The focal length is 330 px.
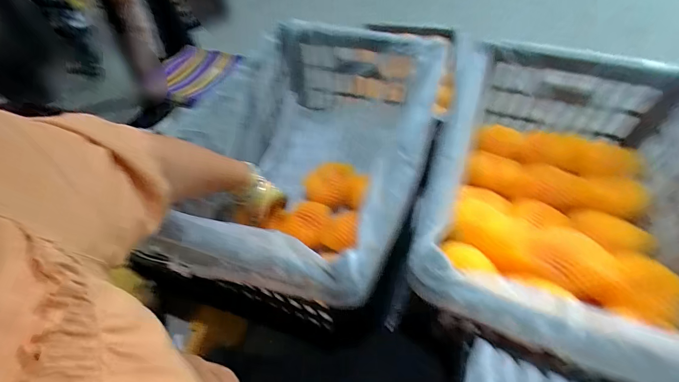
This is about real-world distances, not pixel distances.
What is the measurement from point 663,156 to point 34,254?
804 millimetres

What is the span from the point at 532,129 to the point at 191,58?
1215 mm

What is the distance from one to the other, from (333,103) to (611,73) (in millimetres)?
553

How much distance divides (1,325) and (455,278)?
0.323m

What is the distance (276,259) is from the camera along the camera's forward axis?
0.354 m

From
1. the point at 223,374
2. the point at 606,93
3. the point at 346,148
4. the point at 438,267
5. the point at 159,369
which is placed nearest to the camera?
the point at 159,369

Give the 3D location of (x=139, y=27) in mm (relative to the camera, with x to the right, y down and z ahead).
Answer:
(-629, -514, 1042)

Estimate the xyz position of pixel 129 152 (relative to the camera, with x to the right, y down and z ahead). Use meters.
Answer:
(-0.203, -0.037, 0.320)

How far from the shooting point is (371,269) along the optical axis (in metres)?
0.373

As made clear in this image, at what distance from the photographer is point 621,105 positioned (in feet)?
1.982

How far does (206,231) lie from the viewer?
387 mm

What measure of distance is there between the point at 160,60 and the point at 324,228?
88.2 cm

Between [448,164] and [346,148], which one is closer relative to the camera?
[448,164]

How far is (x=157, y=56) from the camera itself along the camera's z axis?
43.35 inches

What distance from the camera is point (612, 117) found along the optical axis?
2.048ft

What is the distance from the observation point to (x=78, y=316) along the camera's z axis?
19.5cm

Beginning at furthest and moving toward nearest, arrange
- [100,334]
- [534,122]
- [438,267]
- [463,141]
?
[534,122] > [463,141] > [438,267] > [100,334]

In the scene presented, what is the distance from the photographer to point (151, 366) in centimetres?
22.5

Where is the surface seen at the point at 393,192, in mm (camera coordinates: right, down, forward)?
(73, 2, 449)

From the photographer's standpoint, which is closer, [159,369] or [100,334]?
[100,334]

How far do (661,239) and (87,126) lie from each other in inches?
29.69

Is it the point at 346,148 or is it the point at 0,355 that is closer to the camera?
the point at 0,355

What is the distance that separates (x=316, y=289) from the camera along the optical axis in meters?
0.359
